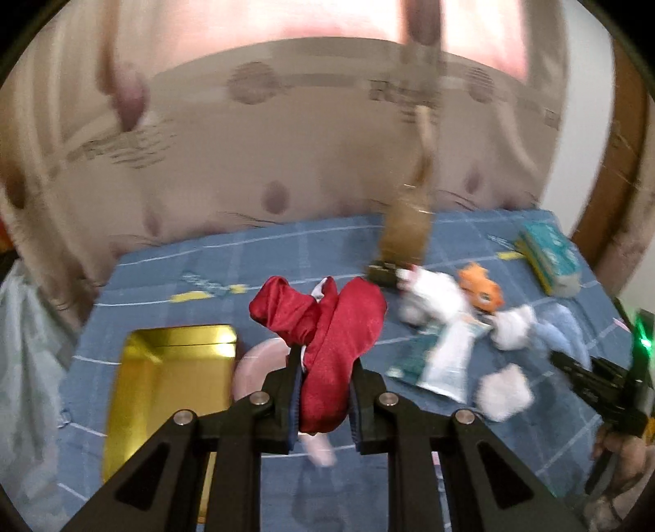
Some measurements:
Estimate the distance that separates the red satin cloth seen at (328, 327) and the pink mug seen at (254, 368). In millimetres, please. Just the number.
157
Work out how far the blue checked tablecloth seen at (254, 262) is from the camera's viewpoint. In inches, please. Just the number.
17.0
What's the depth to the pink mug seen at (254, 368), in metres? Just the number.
0.229
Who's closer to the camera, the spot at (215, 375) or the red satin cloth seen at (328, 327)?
red satin cloth seen at (328, 327)
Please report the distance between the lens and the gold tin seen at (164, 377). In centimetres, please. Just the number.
28.3
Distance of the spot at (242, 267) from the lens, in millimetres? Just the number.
426
